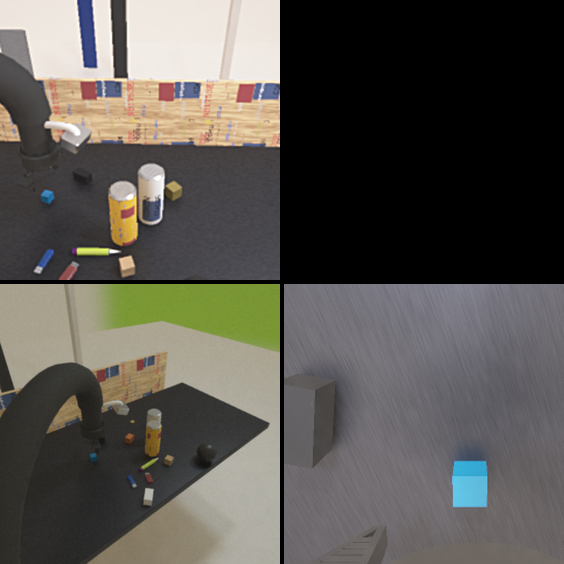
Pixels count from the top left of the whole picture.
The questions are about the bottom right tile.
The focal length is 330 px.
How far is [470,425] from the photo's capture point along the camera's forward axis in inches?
7.83

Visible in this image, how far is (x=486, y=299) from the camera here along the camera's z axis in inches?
6.84

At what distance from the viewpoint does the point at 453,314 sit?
0.179 m

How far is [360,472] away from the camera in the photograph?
0.220 m

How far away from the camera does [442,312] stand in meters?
0.180

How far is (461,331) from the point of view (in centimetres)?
18.1

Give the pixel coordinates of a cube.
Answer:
(470, 483)

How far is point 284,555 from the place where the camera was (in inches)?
9.88
